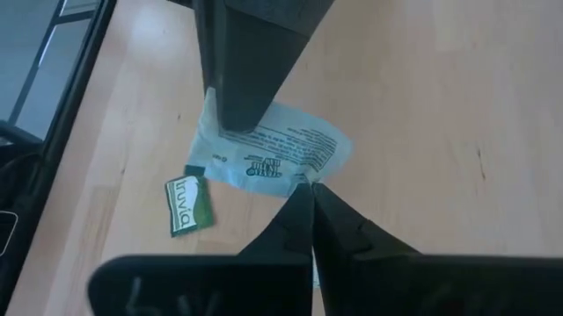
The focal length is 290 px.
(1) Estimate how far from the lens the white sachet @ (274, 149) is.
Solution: Approx. 121 millimeters
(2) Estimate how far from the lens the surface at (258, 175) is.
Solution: Approx. 124 millimeters
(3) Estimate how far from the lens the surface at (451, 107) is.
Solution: Approx. 210 millimeters
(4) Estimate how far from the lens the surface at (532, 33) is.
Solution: Approx. 212 millimeters
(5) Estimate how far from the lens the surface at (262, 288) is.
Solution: Approx. 35 millimeters
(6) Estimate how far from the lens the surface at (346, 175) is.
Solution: Approx. 215 millimeters
